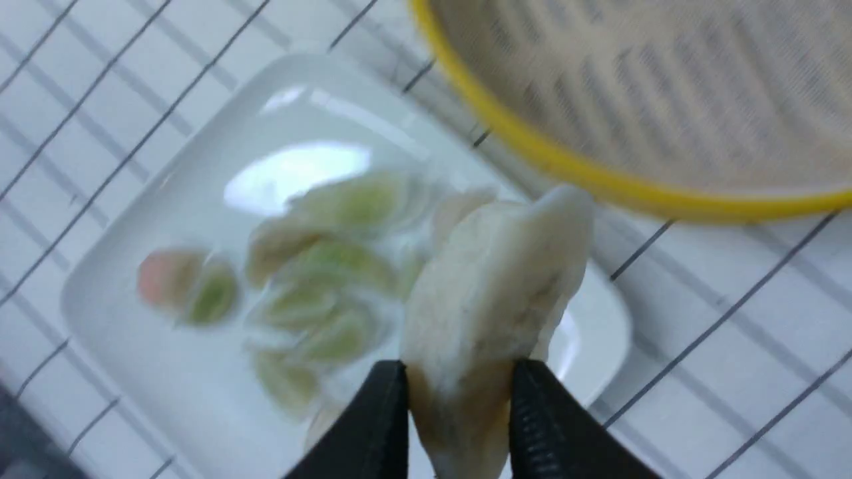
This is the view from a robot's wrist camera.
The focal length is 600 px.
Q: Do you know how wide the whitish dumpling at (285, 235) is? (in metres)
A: 0.023 metres, roughly.
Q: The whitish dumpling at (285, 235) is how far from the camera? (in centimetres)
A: Estimated at 30.0 centimetres.
